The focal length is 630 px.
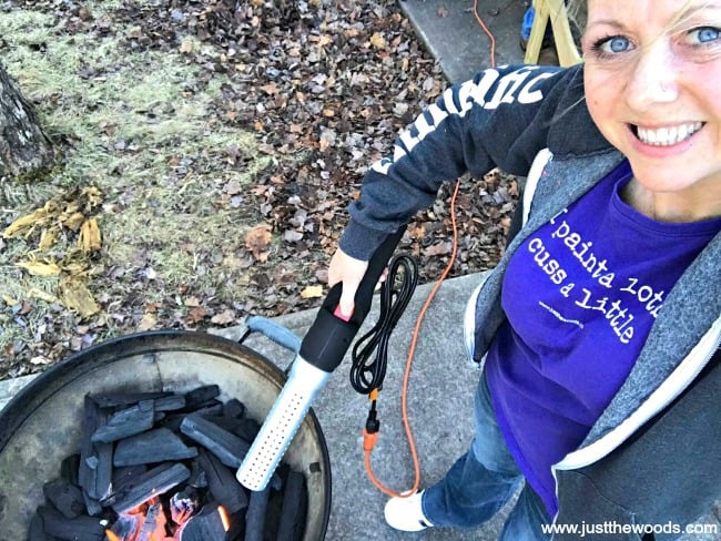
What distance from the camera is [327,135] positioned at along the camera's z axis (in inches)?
140

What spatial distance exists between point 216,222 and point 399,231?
1837mm

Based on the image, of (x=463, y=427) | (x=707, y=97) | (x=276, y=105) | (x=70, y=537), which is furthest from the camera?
(x=276, y=105)

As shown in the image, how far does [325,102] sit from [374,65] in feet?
1.63

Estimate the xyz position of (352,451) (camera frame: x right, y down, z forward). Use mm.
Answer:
(-31, 672, 2316)

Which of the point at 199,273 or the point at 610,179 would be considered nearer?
the point at 610,179

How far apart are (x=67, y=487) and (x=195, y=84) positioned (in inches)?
107

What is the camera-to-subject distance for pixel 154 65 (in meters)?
3.91

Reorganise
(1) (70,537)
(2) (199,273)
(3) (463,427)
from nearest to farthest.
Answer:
(1) (70,537)
(3) (463,427)
(2) (199,273)

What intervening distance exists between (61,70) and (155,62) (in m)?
0.56

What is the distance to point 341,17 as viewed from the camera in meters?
4.34

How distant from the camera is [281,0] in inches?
169

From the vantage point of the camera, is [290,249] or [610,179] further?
[290,249]

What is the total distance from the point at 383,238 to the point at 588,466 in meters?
0.66

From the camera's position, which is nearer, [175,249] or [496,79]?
[496,79]

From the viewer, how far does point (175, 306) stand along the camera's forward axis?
9.41 feet

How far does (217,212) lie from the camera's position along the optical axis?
10.5 feet

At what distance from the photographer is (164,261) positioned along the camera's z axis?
3012 millimetres

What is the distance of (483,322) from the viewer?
1425 millimetres

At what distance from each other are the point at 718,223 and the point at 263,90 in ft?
10.6

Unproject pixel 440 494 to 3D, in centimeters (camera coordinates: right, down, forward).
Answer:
(25, 69, 193)

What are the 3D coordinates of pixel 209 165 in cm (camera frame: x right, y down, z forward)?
(-82, -57, 339)

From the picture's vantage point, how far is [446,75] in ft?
12.8
